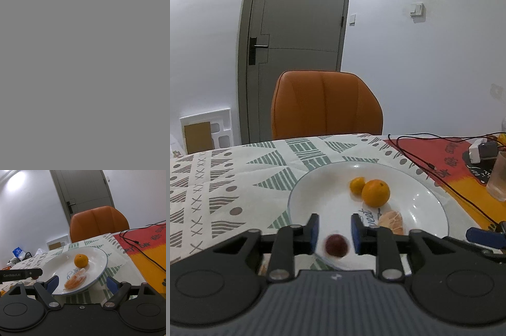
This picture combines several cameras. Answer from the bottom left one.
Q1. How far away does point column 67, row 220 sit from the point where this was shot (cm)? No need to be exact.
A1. 163

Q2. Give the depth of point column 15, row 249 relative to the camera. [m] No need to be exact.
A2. 1.65

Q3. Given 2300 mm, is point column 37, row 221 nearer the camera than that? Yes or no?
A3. Yes.

